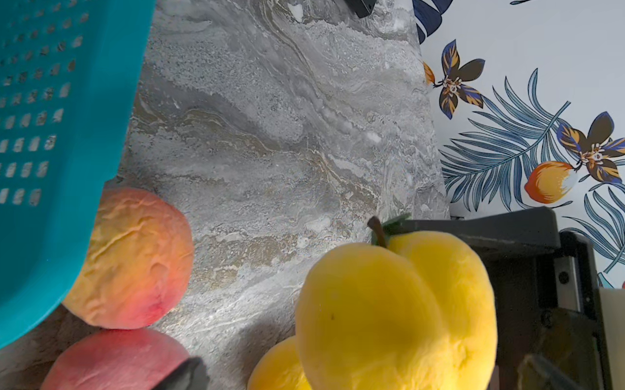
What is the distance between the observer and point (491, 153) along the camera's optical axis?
0.592 metres

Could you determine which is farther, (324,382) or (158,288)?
(158,288)

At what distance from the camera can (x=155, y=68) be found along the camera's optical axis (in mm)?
258

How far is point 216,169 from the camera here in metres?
0.290

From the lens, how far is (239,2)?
30.4cm

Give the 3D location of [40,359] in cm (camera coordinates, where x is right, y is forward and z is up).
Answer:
(-15.3, 21.8, -8.9)

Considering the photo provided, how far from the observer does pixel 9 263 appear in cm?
13.7

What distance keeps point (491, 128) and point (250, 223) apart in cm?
50.2

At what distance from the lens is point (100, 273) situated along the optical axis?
0.181 metres

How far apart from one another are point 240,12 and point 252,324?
0.264 metres

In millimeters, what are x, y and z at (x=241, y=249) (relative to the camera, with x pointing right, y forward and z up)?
(-60, 306, -45)

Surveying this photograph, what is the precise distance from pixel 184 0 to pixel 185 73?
0.052m

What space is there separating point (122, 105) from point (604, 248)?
708 mm

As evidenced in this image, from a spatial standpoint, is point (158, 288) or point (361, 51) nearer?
point (158, 288)

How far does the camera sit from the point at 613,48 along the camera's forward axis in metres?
0.420

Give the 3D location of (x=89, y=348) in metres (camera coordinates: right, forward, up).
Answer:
(-0.112, 0.191, -0.074)

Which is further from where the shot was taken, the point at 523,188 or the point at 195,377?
the point at 523,188

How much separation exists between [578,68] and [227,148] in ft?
1.782

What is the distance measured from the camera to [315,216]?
0.368 metres

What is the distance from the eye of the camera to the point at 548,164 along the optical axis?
1.734 ft

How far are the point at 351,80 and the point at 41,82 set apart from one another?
0.318m

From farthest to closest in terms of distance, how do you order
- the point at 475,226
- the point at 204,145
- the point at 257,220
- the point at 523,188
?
the point at 523,188, the point at 257,220, the point at 204,145, the point at 475,226

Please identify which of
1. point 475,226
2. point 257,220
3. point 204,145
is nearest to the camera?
point 475,226
